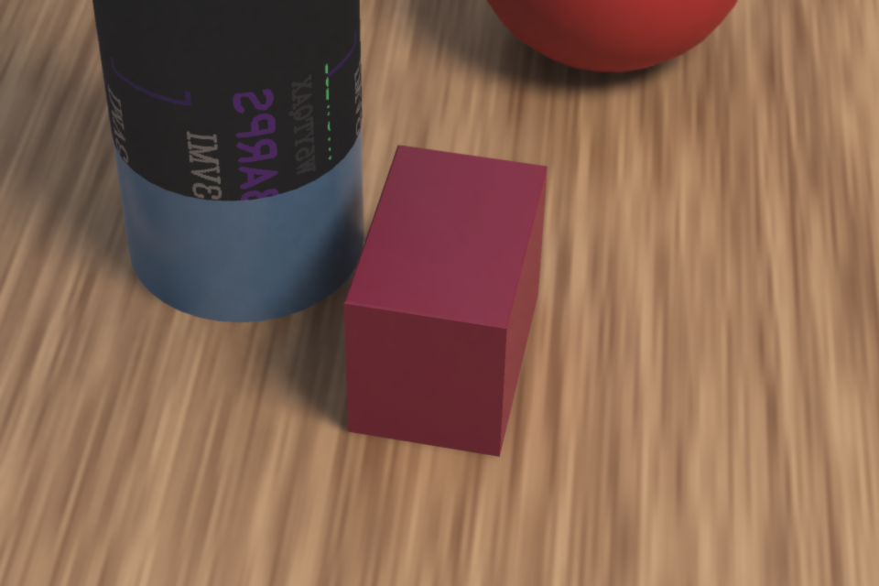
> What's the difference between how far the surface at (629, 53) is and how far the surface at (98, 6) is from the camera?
8.9 cm.
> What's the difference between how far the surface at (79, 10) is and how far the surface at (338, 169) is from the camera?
10.6 cm.
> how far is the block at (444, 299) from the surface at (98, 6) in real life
10.0 cm.
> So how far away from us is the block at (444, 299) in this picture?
40.2 cm.
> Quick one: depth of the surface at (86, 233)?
47.9 cm.
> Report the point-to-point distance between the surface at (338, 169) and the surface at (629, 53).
10.1 cm.
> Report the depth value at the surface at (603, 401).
44.0 cm.
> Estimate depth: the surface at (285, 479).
42.2 cm.
